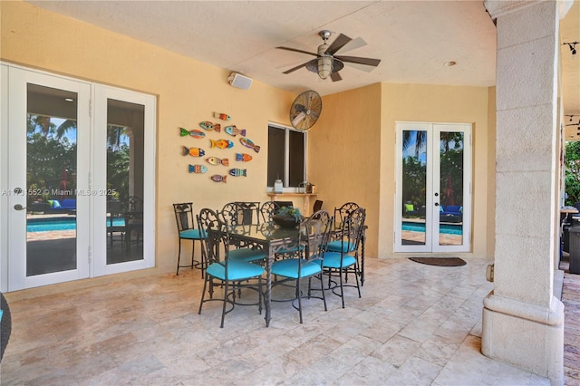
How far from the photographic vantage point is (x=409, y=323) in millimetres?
2605

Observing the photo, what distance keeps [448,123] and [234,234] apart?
4.34m

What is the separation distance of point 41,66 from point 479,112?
20.1 ft

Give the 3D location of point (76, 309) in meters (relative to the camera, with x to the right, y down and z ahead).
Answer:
(-1.97, 1.08, 2.80)

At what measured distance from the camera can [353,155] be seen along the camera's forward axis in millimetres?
5473

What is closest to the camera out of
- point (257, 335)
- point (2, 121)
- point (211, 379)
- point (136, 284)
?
point (211, 379)

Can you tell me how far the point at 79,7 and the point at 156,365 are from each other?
338 cm

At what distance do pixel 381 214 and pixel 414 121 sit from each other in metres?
1.68

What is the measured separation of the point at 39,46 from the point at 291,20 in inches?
100

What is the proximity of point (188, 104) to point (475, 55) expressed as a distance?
388 cm

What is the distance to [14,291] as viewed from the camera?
2.98m

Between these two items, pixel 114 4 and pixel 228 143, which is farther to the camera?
pixel 228 143

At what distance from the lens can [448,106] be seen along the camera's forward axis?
17.0 ft

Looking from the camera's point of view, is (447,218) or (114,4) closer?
(114,4)

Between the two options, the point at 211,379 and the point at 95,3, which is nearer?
the point at 211,379

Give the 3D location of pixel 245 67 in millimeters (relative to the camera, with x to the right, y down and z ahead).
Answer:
(-669, -1871, 4523)

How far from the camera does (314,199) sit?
240 inches

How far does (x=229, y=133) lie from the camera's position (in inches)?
183

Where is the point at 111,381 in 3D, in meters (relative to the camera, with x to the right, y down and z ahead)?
(-1.05, 1.11, 1.78)

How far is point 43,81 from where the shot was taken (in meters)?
3.16

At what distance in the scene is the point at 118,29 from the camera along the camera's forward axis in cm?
345

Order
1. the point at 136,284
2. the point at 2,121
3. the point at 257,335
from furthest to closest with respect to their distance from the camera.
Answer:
the point at 136,284 > the point at 2,121 > the point at 257,335

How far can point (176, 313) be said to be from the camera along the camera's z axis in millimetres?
2732
